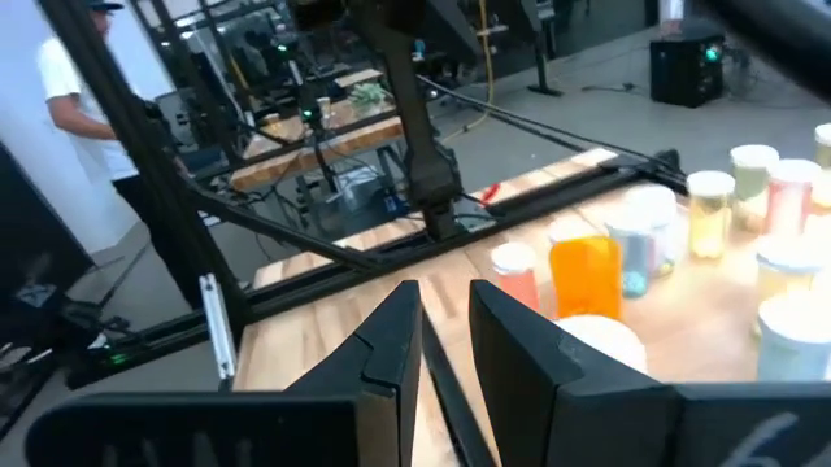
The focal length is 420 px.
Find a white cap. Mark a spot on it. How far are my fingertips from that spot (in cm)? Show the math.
Where the fingertips would meet: pixel (454, 302), depth ≈ 10.9 cm
White cap: pixel (512, 254), depth ≈ 28.5 cm
Ahead = object depth - fingertip depth = 28.5 - 10.9 = 17.6 cm
Right of the fingertips ≈ 5.6 cm
Down from the fingertips ≈ -0.2 cm
Distance = sqrt(ahead^2 + right^2 + down^2) = sqrt(17.6^2 + 5.6^2 + (-0.2)^2) = 18.5 cm
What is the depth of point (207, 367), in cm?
65.2
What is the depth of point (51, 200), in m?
3.31
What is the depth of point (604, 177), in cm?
76.4
